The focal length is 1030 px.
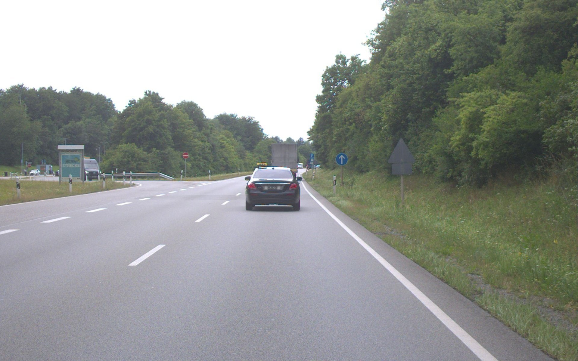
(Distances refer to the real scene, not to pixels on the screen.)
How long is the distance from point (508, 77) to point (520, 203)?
364 inches

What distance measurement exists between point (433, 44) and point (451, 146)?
40.8ft

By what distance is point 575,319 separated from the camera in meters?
10.8

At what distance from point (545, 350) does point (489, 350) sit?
1.50 ft

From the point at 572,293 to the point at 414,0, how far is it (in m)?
61.0

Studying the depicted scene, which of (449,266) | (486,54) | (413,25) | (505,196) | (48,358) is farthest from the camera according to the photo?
(413,25)

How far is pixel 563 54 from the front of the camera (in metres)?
32.8

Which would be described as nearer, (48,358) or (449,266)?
(48,358)

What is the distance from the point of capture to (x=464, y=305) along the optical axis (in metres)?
11.3

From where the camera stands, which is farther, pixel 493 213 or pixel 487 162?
pixel 487 162

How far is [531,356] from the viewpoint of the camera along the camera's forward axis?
8.36m

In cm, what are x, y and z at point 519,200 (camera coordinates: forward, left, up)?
(2732, -616, -62)

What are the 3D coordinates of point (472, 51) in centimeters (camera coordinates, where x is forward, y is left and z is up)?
(4167, -751, 502)

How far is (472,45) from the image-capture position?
141ft

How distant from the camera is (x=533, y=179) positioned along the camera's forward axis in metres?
29.3

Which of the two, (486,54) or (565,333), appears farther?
(486,54)

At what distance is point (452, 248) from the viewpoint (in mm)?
19182

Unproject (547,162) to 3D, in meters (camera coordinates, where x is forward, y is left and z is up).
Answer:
(29.07, -7.34, 0.41)

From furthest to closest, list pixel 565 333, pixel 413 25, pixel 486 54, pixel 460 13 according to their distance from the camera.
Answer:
pixel 413 25, pixel 460 13, pixel 486 54, pixel 565 333

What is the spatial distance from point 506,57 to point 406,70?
9118mm

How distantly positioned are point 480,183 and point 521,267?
21265 mm

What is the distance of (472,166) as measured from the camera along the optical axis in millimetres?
37140

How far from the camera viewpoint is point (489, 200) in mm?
31028
